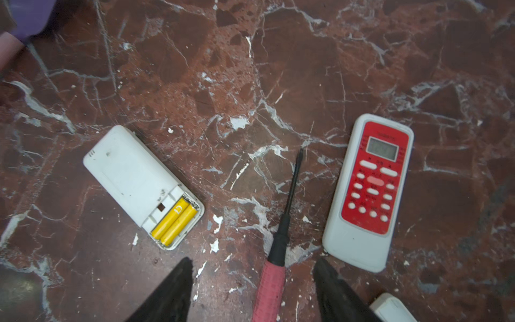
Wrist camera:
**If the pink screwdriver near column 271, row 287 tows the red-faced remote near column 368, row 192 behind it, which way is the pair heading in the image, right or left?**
left

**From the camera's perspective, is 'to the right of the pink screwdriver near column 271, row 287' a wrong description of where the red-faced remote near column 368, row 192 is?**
no

